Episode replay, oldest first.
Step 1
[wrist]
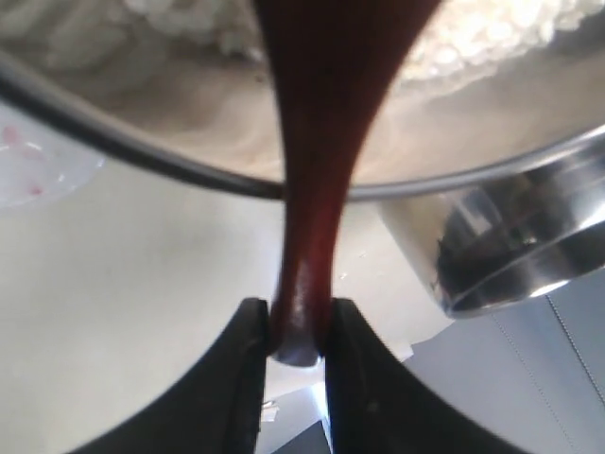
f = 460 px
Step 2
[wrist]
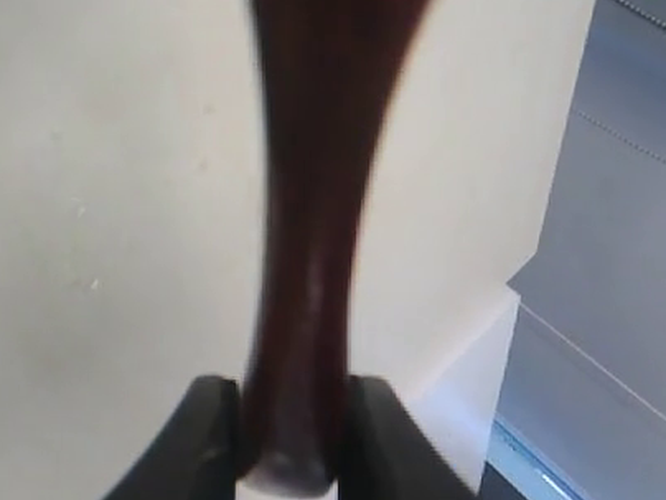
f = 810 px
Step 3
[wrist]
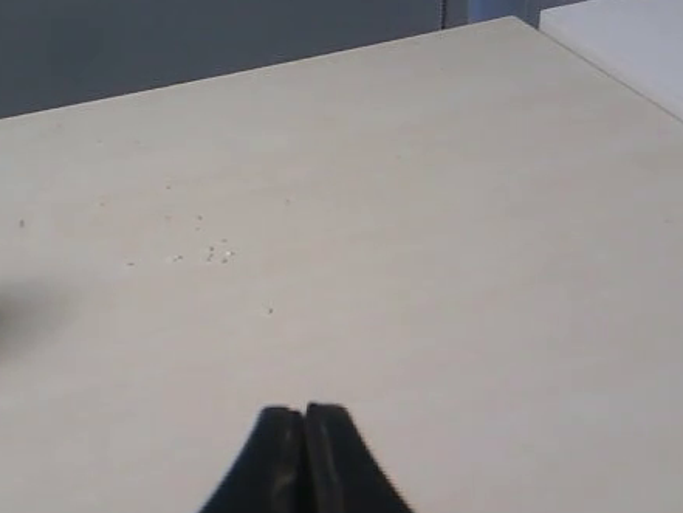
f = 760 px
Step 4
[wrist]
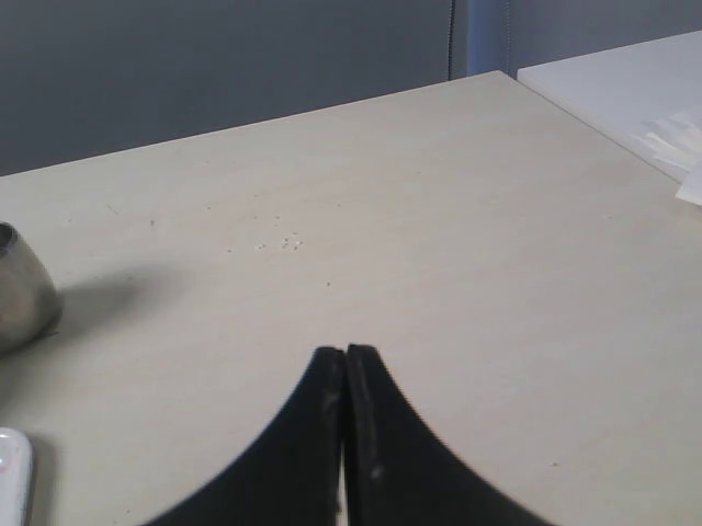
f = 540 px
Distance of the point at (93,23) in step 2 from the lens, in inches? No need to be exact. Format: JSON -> {"value_in": 7}
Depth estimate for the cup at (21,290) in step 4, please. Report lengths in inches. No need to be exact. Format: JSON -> {"value_in": 15}
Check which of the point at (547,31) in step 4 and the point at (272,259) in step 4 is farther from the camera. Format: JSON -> {"value": "point at (547,31) in step 4"}
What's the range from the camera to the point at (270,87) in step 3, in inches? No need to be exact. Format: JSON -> {"value_in": 25}
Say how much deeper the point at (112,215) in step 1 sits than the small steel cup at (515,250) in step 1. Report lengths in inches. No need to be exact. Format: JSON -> {"value_in": 3}
